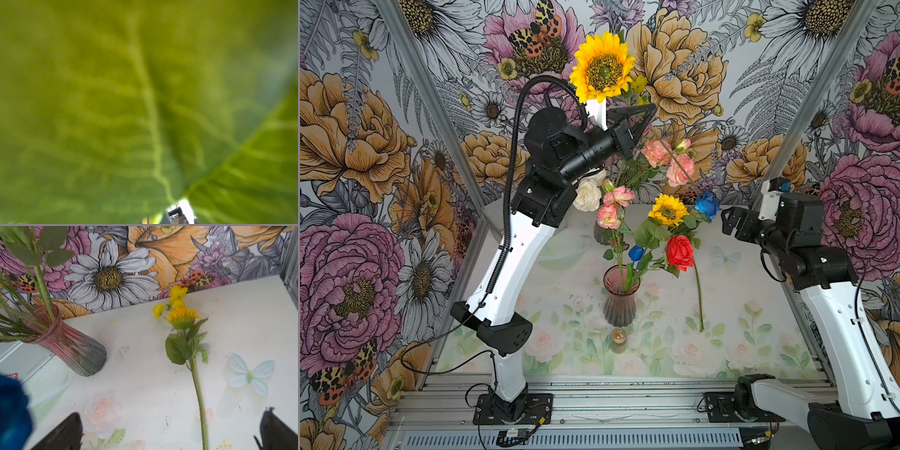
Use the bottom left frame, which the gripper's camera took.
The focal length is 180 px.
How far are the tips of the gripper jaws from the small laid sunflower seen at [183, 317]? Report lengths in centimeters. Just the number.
39.2
